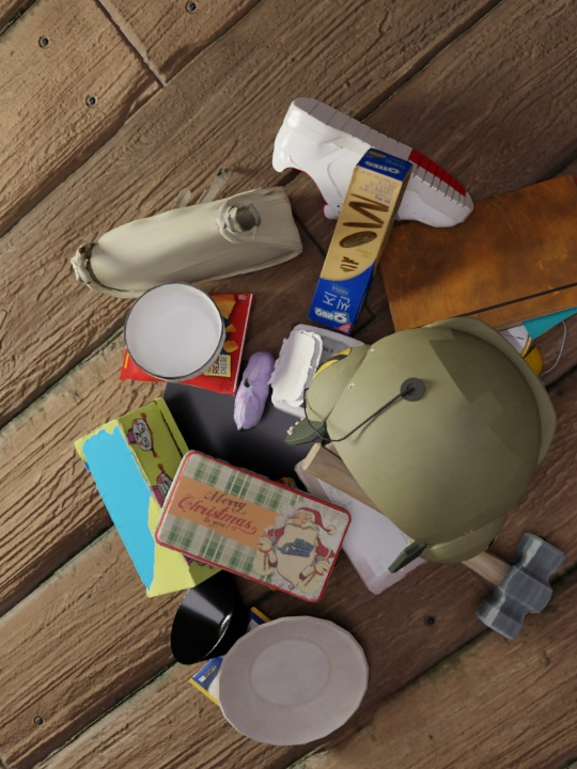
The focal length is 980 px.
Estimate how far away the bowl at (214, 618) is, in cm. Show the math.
Edges: (209, 578), (209, 660)
Actual span ≈ 10.2 cm
Span in pixels = 660 - 578 = 82 px
Depth = focal length × actual span / span in pixels = 980 × 10.2 / 82 = 121.9 cm
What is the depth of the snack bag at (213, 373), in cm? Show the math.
Edges: (125, 350), (244, 350)
Actual span ≈ 14.5 cm
Span in pixels = 244 - 125 = 119 px
Depth = focal length × actual span / span in pixels = 980 × 14.5 / 119 = 119.4 cm
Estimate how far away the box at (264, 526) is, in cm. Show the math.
Edges: (167, 493), (337, 557)
Actual span ≈ 20.6 cm
Span in pixels = √((337 - 167)² + (557 - 493)²) = 182 px
Depth = focal length × actual span / span in pixels = 980 × 20.6 / 182 = 110.9 cm
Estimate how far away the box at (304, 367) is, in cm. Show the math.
Edges: (336, 332), (274, 407)
Actual span ≈ 11.1 cm
Span in pixels = √((336 - 274)² + (407 - 332)²) = 97 px
Depth = focal length × actual span / span in pixels = 980 × 11.1 / 97 = 112.1 cm
